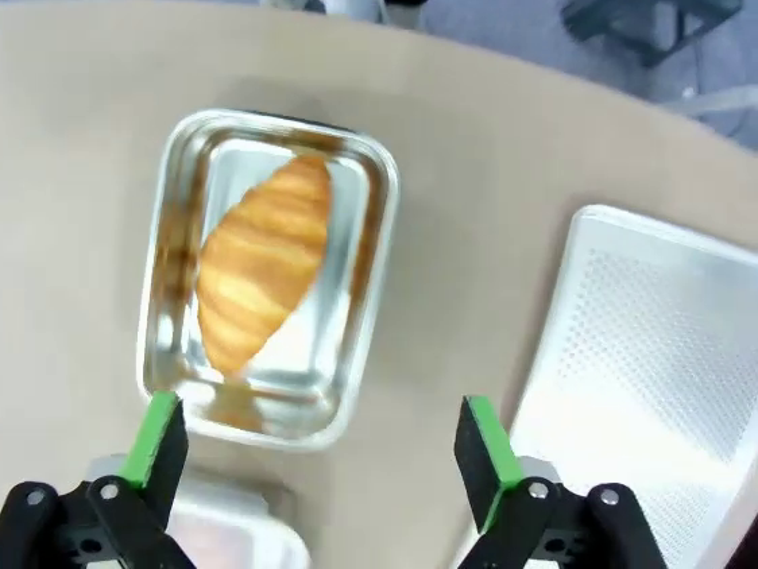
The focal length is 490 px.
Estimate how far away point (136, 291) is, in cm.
32.2
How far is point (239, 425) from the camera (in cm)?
28.2
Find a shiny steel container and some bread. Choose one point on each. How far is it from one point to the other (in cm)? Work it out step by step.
Shiny steel container: at (292, 401), depth ≈ 31.6 cm
Bread: at (262, 255), depth ≈ 27.0 cm
Difference across the image ≈ 9.8 cm
Depth difference = 31.6 − 27.0 = 4.6 cm
Straight-line distance = √(difference across the image² + depth difference²) = √(9.8² + 4.6²) = 10.8 cm
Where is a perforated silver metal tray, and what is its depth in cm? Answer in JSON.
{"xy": [639, 399], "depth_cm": 32.3}
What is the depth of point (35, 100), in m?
0.30
